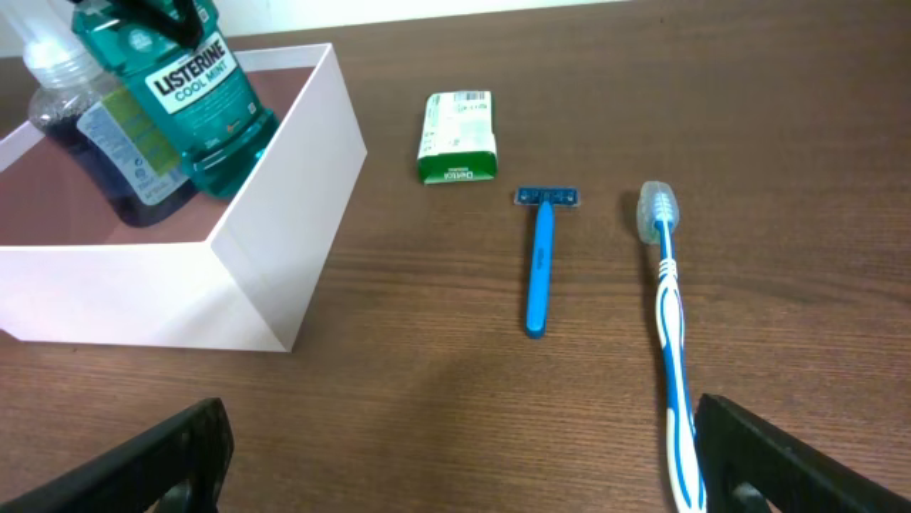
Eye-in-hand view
**To look directly at the mouthwash bottle at (153, 40), should a person sharing the camera's viewpoint turn right or left?**
Left.

**Once the photo is flipped top to bottom, which side of the frame holds the mouthwash bottle at (153, 40), right or left?**
Left.

